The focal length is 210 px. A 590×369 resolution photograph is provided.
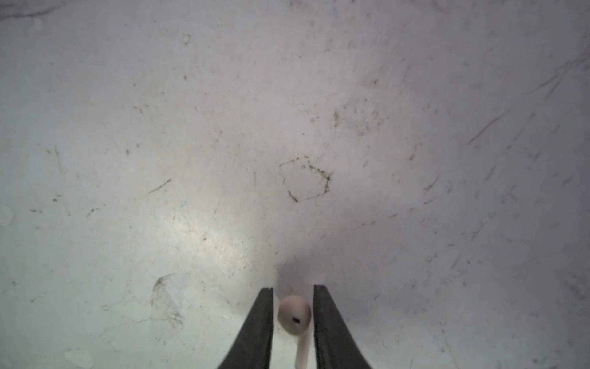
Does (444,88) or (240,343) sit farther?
(444,88)

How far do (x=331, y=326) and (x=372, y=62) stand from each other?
0.334 feet

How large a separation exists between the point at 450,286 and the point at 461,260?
0.013m

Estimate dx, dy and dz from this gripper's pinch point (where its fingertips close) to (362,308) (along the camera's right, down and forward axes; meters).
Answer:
(0.035, 0.010, 0.009)

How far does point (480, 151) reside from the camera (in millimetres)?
95

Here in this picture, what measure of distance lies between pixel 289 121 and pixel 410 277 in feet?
0.303

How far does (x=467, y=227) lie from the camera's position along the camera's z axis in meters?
0.098

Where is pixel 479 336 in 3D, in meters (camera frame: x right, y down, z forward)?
(0.094, 0.072, 0.102)

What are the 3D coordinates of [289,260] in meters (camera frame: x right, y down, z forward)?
(-0.001, 0.038, 0.104)

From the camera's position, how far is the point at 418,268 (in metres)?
0.101

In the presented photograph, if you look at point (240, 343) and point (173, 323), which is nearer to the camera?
point (240, 343)

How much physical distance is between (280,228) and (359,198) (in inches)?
1.61

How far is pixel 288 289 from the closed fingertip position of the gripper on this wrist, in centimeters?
1.1

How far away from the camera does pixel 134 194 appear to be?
0.105 m

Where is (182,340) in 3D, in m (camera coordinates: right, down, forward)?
(-0.058, 0.080, 0.110)

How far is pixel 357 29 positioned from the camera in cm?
9.4

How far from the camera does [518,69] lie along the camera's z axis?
92 mm

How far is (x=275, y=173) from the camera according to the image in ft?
0.330

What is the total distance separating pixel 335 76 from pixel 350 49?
0.042 feet

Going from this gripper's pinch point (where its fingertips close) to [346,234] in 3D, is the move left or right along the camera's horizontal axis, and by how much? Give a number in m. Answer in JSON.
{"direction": "right", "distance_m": 0.026}

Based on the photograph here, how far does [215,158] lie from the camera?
101 mm

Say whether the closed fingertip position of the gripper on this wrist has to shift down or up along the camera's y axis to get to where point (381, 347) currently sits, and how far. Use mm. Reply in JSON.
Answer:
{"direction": "down", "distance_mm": 29}

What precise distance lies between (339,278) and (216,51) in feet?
0.388

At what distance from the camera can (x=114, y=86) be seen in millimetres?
101
